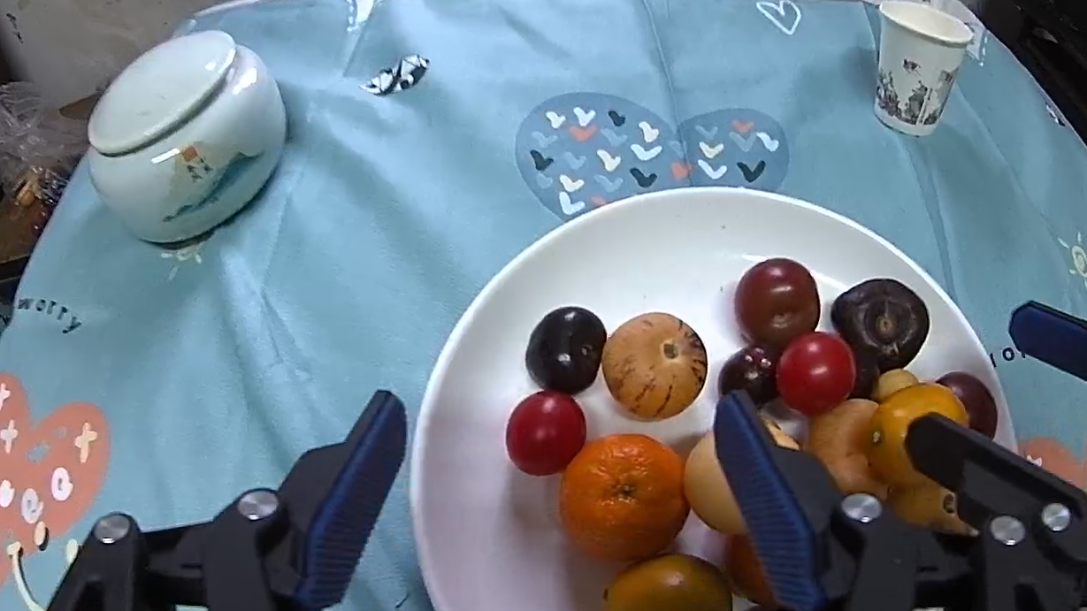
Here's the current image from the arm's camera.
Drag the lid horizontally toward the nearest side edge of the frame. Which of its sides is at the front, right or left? Left.
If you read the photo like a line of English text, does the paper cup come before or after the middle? After.
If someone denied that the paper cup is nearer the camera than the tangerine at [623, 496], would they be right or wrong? Right.
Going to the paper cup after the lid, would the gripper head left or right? Right.
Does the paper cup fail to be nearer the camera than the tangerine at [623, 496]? Yes.
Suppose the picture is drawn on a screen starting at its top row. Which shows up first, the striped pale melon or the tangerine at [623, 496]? The striped pale melon.
